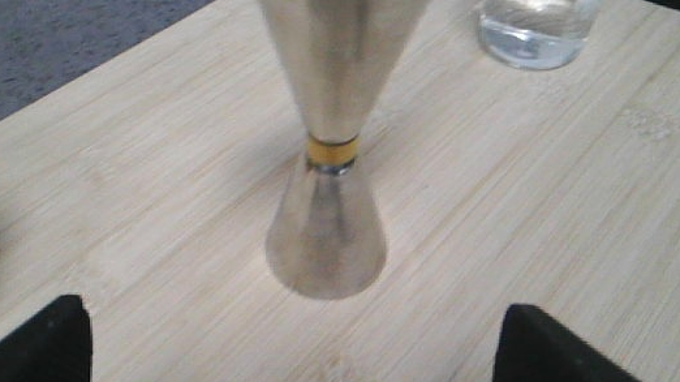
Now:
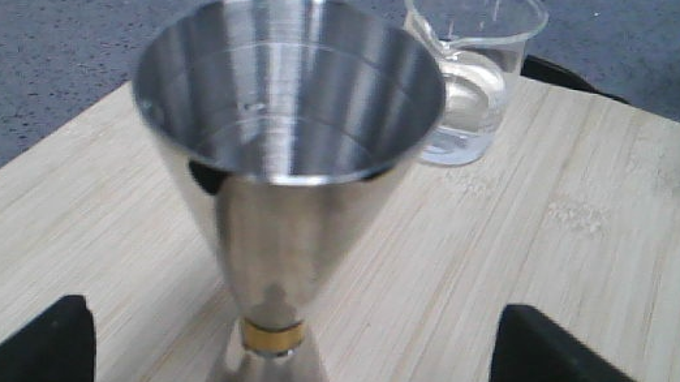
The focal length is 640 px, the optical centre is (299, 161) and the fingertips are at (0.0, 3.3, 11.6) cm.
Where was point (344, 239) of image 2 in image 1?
[383, 52]
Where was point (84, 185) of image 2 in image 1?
[210, 57]
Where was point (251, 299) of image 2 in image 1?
[312, 112]
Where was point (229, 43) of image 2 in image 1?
out of view
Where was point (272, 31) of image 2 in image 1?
out of view
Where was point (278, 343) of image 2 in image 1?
[332, 158]
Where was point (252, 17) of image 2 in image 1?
out of view
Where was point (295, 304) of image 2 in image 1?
[345, 118]
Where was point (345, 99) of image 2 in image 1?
out of view
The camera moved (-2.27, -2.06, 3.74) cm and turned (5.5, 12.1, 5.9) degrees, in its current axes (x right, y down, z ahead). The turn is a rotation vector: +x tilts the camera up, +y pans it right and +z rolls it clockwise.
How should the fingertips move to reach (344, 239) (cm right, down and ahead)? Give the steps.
In image 1: (383, 52)
Lens distortion: small
Corrected for the turn = (383, 52) rotated by (-5.5, -12.1, -5.9) degrees = (239, 114)
Parallax in y = 114 - 239 = -125 px
Pixels from centre = 114 - 161 = -47 px
Depth = (focal length · move down - pixels from centre · move ahead) / parallax = (640 · (-2.06) - (-47) · 3.74) / (-125) = (-1318.4 - (-175.78)) / (-125) = -1142.62 / (-125) = 9.1 cm
Right of the camera = (x - centre x) · depth / focal length = (344 - 299) · 9.1 / 640 = 0.6 cm
Down from the camera = (y - centre y) · depth / focal length = (239 - 161) · 9.1 / 640 = 1.1 cm
Offset = (right, down, depth) - fingertips = (0.6, 1.1, 9.1) - (0.0, 3.3, 11.6) = (0.6, -2.2, -2.5) cm
Would closing now pinch that exact spot? no
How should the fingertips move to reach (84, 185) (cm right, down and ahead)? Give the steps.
In image 1: (210, 57)
Lens distortion: small
Corrected for the turn = (210, 57) rotated by (-5.5, -12.1, -5.9) degrees = (60, 133)
Parallax in y = 133 - 185 = -52 px
Pixels from centre = 133 - 161 = -28 px
Depth = (focal length · move down - pixels from centre · move ahead) / parallax = (640 · (-2.06) - (-28) · 3.74) / (-52) = (-1318.4 - (-104.72)) / (-52) = -1213.68 / (-52) = 23.3 cm
Right of the camera = (x - centre x) · depth / focal length = (84 - 299) · 23.3 / 640 = -7.8 cm
Down from the camera = (y - centre y) · depth / focal length = (185 - 161) · 23.3 / 640 = 0.9 cm
Offset = (right, down, depth) - fingertips = (-7.8, 0.9, 23.3) - (0.0, 3.3, 11.6) = (-7.8, -2.4, 11.7) cm
Would closing now pinch that exact spot? no
